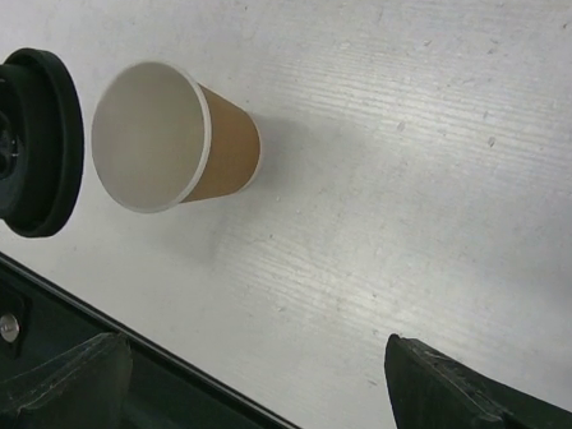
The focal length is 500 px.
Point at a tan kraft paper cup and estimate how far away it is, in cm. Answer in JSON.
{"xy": [174, 144], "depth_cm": 33.3}
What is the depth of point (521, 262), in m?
0.284
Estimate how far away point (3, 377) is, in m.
0.527
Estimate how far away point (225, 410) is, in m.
0.394
